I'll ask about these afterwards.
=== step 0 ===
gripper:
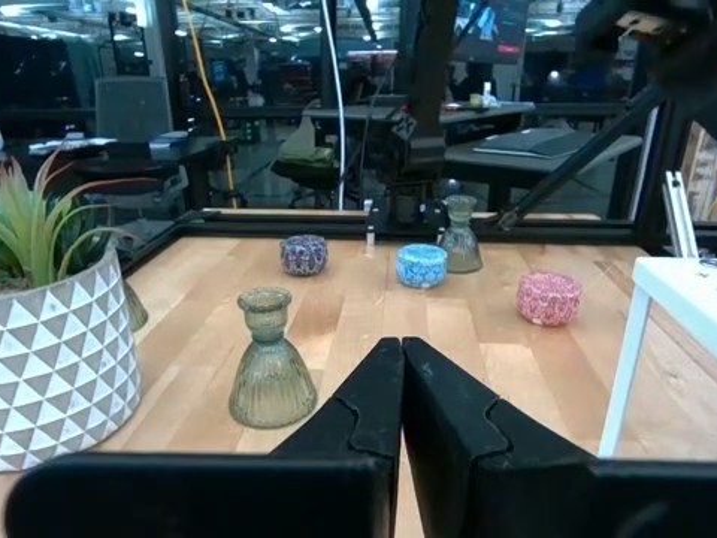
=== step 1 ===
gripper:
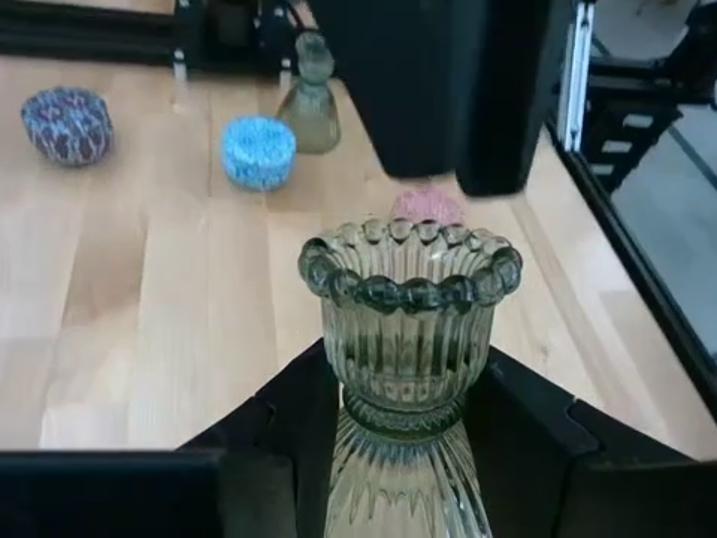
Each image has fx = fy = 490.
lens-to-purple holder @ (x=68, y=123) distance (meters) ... 0.38
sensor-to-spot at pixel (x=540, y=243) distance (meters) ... 0.46
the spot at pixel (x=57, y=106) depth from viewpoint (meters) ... 0.39
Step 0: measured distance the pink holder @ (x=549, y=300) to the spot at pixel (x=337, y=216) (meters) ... 0.44
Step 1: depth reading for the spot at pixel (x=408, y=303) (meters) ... 0.08
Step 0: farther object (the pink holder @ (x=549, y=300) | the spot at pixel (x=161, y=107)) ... spot at pixel (x=161, y=107)
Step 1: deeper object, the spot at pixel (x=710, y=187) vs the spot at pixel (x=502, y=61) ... spot at pixel (x=710, y=187)
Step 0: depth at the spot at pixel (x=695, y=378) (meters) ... 0.42
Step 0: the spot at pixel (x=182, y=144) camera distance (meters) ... 2.47
